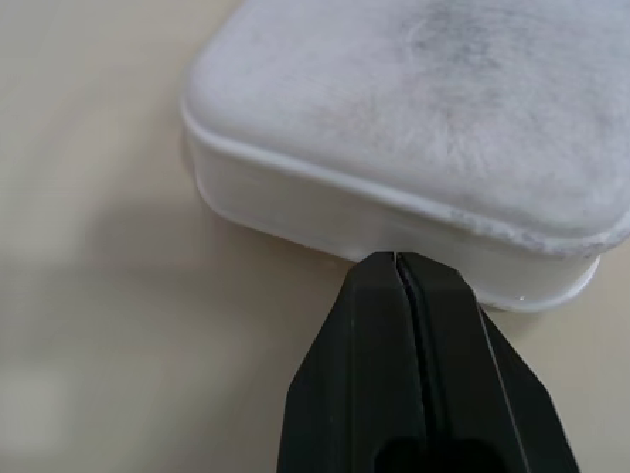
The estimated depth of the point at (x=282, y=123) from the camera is 9.0cm.
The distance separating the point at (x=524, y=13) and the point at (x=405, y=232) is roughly 5.0cm.
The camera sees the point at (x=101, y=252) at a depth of 11.8cm.
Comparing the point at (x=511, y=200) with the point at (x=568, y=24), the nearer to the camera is the point at (x=511, y=200).
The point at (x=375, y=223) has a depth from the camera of 9.2cm.
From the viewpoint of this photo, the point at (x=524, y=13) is 10.3cm away.
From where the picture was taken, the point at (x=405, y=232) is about 9.1cm away.
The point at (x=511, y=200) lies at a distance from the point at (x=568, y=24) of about 4.5cm.
